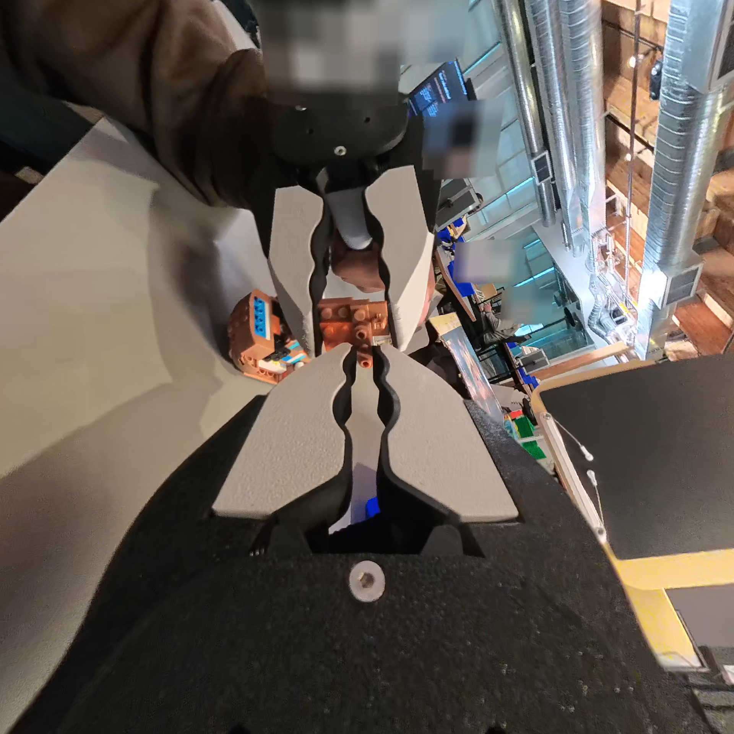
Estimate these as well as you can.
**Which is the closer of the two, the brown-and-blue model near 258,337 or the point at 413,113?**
the brown-and-blue model near 258,337

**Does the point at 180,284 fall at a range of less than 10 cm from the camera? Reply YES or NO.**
NO

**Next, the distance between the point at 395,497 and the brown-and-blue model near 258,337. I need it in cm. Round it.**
16 cm

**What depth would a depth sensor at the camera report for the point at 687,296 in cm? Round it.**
368 cm

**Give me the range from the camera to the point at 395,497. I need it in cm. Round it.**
7 cm

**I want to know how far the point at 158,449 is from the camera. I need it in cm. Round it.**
16 cm

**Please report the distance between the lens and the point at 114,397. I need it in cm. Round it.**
16 cm

